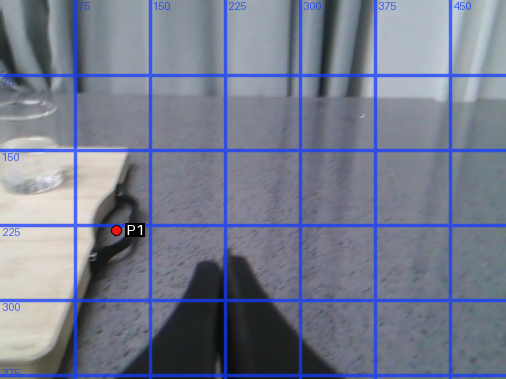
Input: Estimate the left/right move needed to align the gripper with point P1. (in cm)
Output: Left 7.8 centimeters
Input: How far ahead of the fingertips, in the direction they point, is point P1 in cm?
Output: Roughly 20.8 centimeters
